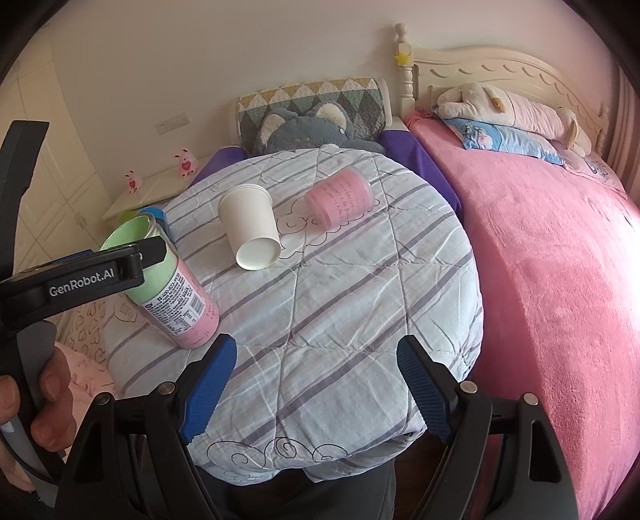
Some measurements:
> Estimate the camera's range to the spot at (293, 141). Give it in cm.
In this image, the depth of the spot at (293, 141) is roughly 87.1 cm.
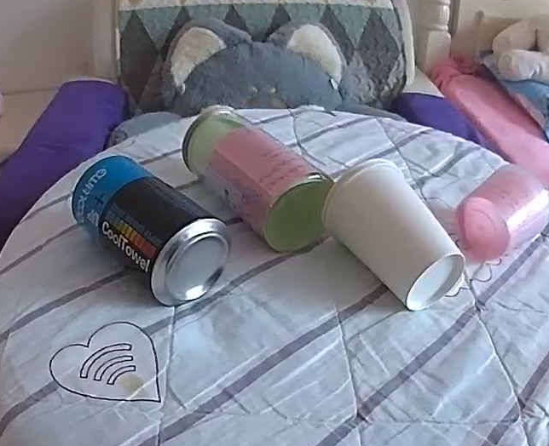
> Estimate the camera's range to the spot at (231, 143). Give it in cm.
In this image, the depth of the spot at (231, 143) is roughly 40.9 cm.
